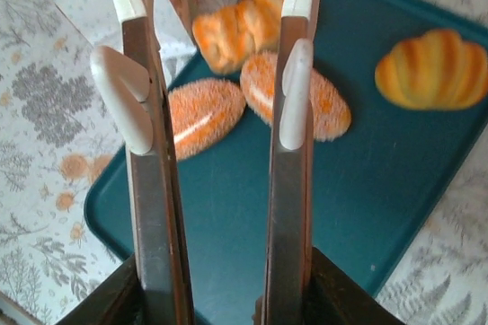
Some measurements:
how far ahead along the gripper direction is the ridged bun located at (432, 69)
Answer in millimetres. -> 214 mm
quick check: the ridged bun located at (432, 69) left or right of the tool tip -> right
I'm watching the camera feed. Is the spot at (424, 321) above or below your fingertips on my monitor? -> below
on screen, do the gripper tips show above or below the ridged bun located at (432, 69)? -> below
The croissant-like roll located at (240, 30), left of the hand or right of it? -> right
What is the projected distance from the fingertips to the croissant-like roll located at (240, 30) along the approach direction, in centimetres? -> 27.6 cm
